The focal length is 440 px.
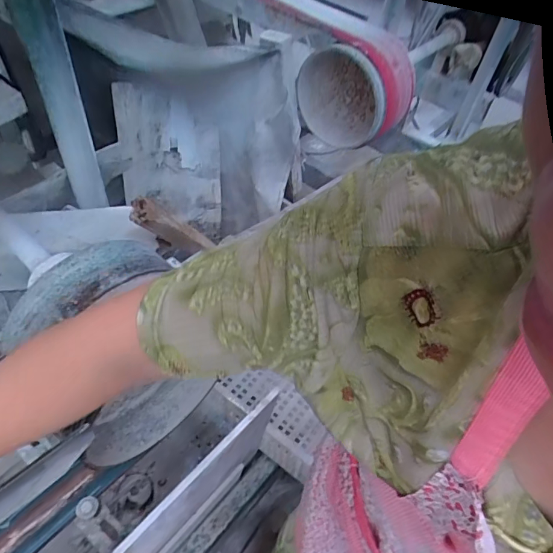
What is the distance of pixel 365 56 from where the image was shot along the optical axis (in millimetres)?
1118

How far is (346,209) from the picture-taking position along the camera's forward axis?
219 millimetres

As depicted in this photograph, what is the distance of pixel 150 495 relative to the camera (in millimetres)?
1102

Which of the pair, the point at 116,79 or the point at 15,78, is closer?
the point at 15,78

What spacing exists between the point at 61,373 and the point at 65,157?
0.744 metres

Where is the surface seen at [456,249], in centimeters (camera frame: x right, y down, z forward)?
(7.8, -1.2, 19.2)

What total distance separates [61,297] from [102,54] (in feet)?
2.697

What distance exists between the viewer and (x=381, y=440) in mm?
299

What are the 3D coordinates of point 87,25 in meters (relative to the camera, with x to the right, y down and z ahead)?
(-0.417, -0.555, 0.977)

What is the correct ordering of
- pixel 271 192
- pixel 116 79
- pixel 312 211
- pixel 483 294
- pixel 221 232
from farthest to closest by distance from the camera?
pixel 221 232
pixel 271 192
pixel 116 79
pixel 312 211
pixel 483 294

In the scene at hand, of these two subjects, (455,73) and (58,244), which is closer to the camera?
(58,244)

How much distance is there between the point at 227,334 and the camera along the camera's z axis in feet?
0.830

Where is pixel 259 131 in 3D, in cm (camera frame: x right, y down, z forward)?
(-4.6, -40.6, 123.3)

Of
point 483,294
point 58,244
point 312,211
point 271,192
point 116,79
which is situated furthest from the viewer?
point 271,192

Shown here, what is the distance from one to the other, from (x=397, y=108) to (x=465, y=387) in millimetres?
1167

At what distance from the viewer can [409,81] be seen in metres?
1.213

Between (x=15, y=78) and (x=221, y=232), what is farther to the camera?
(x=221, y=232)

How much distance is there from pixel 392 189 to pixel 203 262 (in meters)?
0.129

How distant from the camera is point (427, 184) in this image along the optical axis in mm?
206

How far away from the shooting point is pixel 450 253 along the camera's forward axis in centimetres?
19.3

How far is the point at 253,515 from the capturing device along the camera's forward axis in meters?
1.071

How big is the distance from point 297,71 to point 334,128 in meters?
0.190

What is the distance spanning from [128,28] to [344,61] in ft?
1.942
